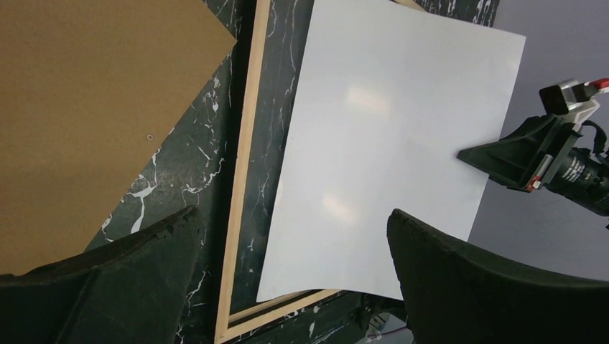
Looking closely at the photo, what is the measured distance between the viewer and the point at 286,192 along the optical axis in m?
0.379

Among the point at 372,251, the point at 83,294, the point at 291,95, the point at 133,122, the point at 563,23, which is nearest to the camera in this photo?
the point at 83,294

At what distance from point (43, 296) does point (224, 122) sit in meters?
0.255

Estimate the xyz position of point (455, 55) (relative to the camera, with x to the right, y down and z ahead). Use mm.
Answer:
(203, -155, 399)

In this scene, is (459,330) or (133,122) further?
(133,122)

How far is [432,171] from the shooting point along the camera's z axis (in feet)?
1.398

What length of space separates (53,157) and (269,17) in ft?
0.718

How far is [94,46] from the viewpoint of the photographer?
21.3cm

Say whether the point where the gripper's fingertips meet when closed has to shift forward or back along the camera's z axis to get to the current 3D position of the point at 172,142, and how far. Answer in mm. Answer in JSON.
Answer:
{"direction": "forward", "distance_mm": 120}

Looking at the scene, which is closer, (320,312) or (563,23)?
(320,312)

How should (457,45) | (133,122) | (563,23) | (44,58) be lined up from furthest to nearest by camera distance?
(563,23)
(457,45)
(133,122)
(44,58)

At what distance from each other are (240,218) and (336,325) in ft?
1.127

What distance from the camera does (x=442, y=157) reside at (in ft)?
1.381

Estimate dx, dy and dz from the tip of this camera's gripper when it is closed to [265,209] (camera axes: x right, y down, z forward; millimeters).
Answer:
(-37, 23, 213)

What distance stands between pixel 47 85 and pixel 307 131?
0.812 ft

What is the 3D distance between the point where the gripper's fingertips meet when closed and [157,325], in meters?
0.073

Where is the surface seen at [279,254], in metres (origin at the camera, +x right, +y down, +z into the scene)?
(-0.025, 0.101, 0.397)

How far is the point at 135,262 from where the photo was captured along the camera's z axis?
0.087 metres

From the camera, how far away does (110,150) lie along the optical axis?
0.235 m

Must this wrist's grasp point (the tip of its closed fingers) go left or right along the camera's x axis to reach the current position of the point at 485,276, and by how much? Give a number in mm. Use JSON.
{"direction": "right", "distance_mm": 46}

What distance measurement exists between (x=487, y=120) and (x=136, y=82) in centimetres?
40.9

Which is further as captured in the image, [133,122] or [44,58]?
[133,122]

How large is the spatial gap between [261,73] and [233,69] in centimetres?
3.2

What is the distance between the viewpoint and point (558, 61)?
0.655m

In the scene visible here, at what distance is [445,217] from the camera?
43.4cm

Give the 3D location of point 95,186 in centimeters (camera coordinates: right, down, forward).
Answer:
(-15.5, 0.9, 23.4)

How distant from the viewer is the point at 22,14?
186mm
